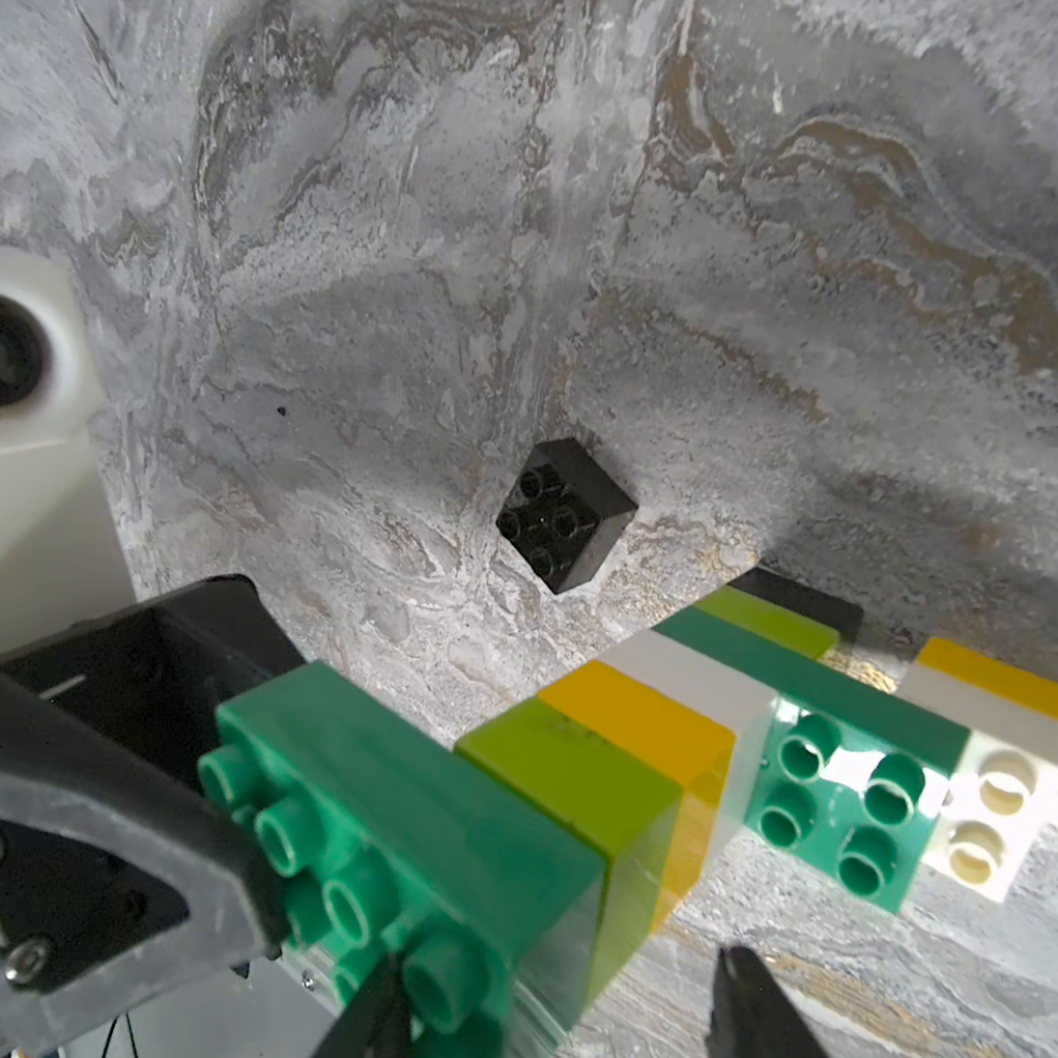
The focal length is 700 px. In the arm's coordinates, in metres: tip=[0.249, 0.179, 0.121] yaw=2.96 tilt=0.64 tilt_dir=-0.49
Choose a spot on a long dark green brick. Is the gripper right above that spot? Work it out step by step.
Long dark green brick: pixel (404, 827)
Going straight down, the gripper lands at: (578, 989)
Error right in the picture ≈ -0.021 m
Error up in the picture ≈ 0.022 m
Picture right, in the arm's axes = (cos(yaw), sin(yaw)) = (cos(2.96), sin(2.96)) = (-0.984, 0.181)
Picture up, in the arm's axes = (-sin(yaw), cos(yaw)) = (-0.181, -0.984)
Move = error right · picture right + error up · picture up = -0.021 · (-0.984, 0.181) + 0.022 · (-0.181, -0.984) = (0.017, -0.025) m
Goal = tip + move = (0.249, 0.179) + (0.017, -0.025) = (0.266, 0.154) m
Length of the move = √(0.017² + (-0.025)²) = 0.030 m
Lined up (within 0.02 m)? 0.030 ≥ 0.02, so no
